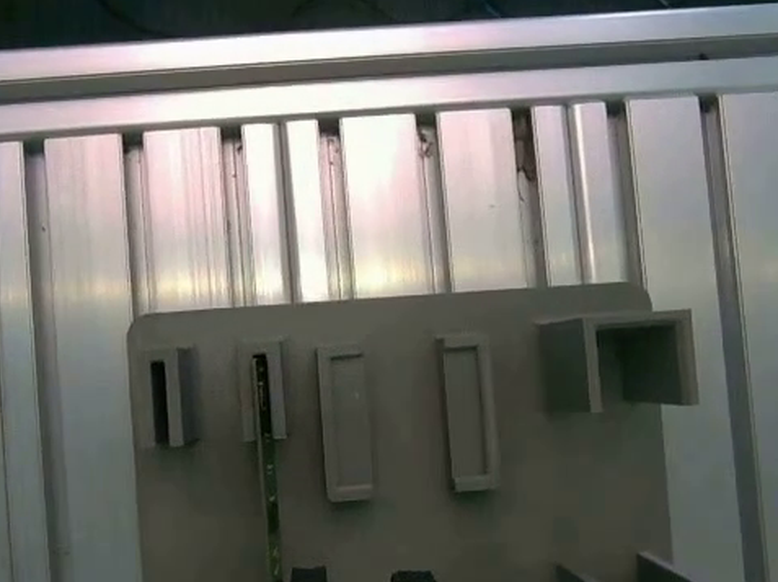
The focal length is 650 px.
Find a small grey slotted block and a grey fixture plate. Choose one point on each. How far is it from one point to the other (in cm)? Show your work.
Small grey slotted block: pixel (617, 357), depth ≈ 25.5 cm
Grey fixture plate: pixel (570, 496), depth ≈ 25.1 cm
Offset across the image ≈ 5.8 cm
Depth offset = 25.5 - 25.1 = 0.4 cm
Straight-line distance = √(offset across the image² + depth offset²) = √(5.8² + 0.4²) = 5.8 cm
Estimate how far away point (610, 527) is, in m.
0.25
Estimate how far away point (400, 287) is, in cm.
25.9
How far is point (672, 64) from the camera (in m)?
0.27
